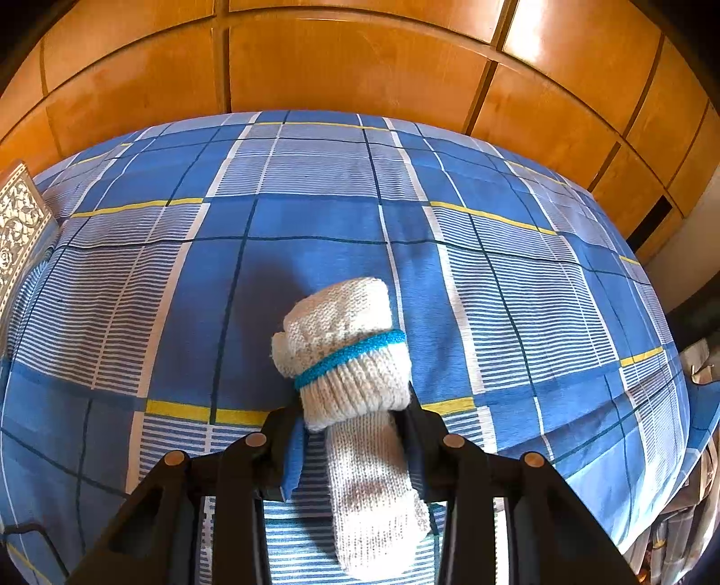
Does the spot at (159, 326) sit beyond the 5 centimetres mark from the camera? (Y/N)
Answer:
Y.
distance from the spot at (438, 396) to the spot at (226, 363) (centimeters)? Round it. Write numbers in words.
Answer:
Ten centimetres.
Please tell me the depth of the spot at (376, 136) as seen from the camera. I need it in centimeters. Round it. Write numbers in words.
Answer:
Twenty-seven centimetres.
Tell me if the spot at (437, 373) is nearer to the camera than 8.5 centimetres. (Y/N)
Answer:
N.
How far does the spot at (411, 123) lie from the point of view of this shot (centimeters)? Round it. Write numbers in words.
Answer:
Thirty-two centimetres.
